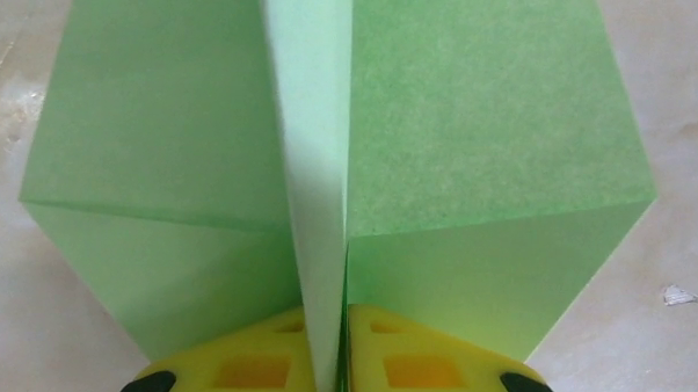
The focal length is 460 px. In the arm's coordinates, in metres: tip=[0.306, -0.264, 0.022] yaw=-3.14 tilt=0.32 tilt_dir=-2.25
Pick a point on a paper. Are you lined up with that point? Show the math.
Paper: pixel (500, 178)
Going straight down, the gripper lands at: (330, 305)
Error right in the image ≈ 0.030 m
Error up in the image ≈ 0.032 m
Image right, in the arm's axes = (cos(yaw), sin(yaw)) = (cos(-3.14), sin(-3.14)) = (-1.000, -0.002)
Image up, in the arm's axes = (-sin(yaw), cos(yaw)) = (0.002, -1.000)
Move = error right * image right + error up * image up = 0.030 * (-1.000, -0.002) + 0.032 * (0.002, -1.000) = (-0.030, -0.032) m
Goal = tip + move = (0.306, -0.264) + (-0.030, -0.032) = (0.276, -0.296) m
Length of the move = sqrt((-0.030)^2 + (-0.032)^2) = 0.044 m
Lined up (within 0.02 m)? 0.044 >= 0.02, so no
